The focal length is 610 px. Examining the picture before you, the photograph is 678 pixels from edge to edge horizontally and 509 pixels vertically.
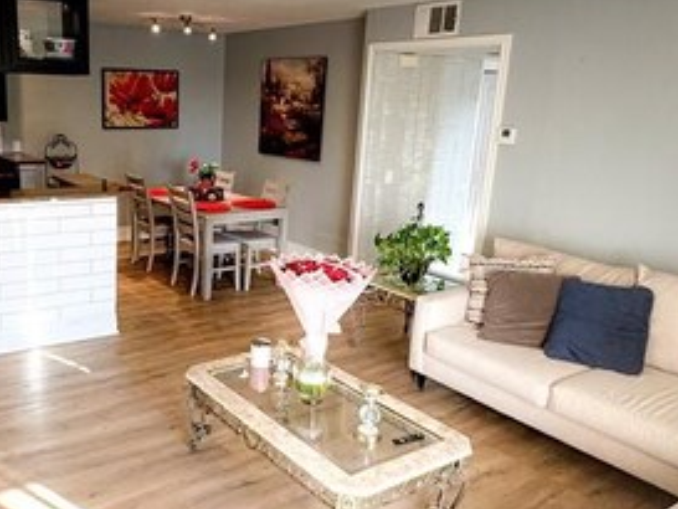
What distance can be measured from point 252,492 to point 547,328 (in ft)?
5.86

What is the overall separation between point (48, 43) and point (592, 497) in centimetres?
390

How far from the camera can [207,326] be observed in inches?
174

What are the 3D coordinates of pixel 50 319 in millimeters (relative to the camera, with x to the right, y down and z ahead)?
(-1975, 442, 3795)

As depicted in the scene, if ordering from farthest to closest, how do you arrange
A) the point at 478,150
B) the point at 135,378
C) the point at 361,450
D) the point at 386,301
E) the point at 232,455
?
the point at 478,150, the point at 386,301, the point at 135,378, the point at 232,455, the point at 361,450

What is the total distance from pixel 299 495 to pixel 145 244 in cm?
386

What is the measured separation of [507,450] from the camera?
129 inches

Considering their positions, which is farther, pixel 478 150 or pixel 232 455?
pixel 478 150

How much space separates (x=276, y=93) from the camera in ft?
21.2

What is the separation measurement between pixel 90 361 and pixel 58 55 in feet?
6.65

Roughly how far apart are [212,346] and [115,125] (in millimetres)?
3401

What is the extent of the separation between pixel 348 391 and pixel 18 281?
7.55 feet

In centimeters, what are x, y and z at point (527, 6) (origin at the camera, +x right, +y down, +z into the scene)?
(111, -157, 422)

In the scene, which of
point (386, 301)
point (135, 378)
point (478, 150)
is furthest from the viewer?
point (478, 150)

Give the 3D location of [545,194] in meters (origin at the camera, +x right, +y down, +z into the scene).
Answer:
(1.22, -0.38, 4.26)

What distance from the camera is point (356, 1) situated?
4745 millimetres

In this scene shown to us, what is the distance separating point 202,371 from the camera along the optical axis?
276cm

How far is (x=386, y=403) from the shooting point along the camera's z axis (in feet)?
8.70

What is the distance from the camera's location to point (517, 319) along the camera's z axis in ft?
11.5

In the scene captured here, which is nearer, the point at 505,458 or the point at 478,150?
the point at 505,458

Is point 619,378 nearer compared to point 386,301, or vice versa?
point 619,378

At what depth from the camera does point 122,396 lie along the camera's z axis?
129 inches

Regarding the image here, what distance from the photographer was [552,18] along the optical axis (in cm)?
412
